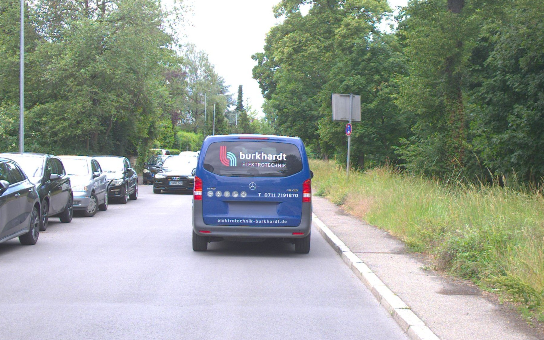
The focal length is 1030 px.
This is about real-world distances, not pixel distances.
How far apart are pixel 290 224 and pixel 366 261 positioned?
4.15 ft

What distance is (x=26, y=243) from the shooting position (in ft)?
56.8

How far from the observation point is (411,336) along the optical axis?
893 cm

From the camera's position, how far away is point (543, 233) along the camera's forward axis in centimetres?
1272

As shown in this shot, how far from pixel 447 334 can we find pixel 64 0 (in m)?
45.7

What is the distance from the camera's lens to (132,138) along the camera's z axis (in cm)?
5727

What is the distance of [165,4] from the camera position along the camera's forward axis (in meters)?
56.0

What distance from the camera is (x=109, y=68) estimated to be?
4904 centimetres

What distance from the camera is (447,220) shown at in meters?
16.3

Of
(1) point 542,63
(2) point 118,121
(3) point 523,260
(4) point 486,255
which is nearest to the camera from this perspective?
(3) point 523,260

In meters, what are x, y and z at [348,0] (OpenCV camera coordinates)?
(4.32, -9.47, 58.07)

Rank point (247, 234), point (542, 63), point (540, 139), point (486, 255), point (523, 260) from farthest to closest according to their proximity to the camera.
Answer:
point (540, 139) → point (542, 63) → point (247, 234) → point (486, 255) → point (523, 260)

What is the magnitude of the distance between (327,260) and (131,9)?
1420 inches

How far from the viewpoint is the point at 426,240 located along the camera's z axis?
16494mm

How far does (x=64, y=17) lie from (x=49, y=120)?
625cm

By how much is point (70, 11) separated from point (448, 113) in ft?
96.7

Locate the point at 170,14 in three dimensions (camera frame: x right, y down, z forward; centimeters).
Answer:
(-535, -813, 5432)

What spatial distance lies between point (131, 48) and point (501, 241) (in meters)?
39.6

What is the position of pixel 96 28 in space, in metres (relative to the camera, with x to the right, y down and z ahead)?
(-8.30, -6.65, 48.84)

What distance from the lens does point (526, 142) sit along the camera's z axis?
37363 mm

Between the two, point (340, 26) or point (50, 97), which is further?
point (340, 26)

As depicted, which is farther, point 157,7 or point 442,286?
point 157,7
